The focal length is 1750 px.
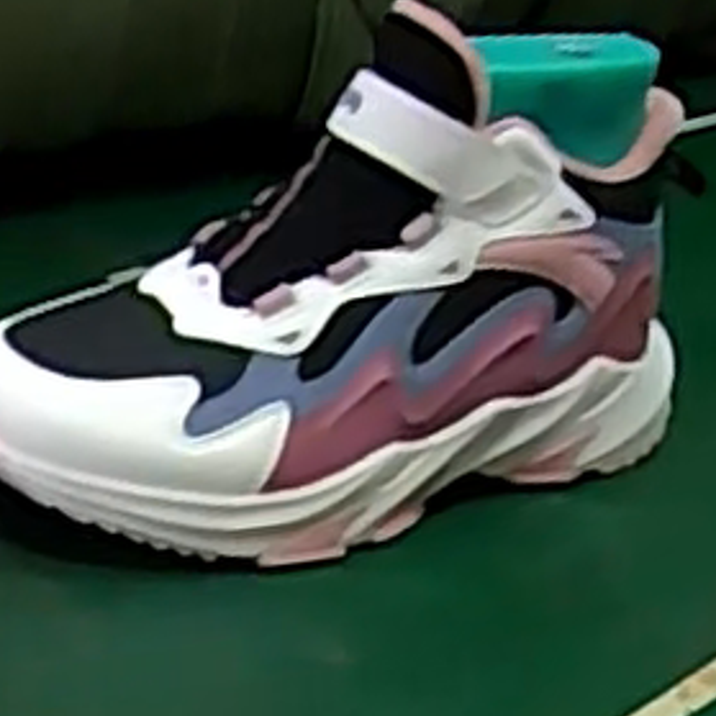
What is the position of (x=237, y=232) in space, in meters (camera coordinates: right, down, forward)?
(-0.040, -0.042, 0.579)

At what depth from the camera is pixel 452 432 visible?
58.0 cm

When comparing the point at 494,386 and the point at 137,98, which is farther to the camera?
the point at 137,98

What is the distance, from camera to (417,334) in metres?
0.567

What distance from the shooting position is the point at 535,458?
60.8 cm

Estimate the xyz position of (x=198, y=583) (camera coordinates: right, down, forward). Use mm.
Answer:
(-49, 70, 546)

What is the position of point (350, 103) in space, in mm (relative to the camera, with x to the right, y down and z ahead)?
(-2, -82, 565)

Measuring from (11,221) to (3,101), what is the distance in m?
0.054

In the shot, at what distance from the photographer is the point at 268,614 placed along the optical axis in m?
0.552

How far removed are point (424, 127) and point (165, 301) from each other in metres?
0.100

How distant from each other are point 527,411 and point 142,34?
276 mm

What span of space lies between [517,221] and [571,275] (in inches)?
1.25

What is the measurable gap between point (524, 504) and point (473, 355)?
0.064 meters

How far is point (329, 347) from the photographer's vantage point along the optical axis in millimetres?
555

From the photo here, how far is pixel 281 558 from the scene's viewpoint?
0.552m

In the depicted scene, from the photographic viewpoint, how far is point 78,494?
0.532m

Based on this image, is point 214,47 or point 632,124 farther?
point 214,47

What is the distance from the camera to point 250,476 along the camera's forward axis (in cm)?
54.0

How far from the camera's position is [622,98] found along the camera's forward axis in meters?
0.596

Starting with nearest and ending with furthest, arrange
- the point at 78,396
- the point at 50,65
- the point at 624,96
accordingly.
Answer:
the point at 78,396
the point at 624,96
the point at 50,65

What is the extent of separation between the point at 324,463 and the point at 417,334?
0.053 metres

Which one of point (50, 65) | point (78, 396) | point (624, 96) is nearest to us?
point (78, 396)
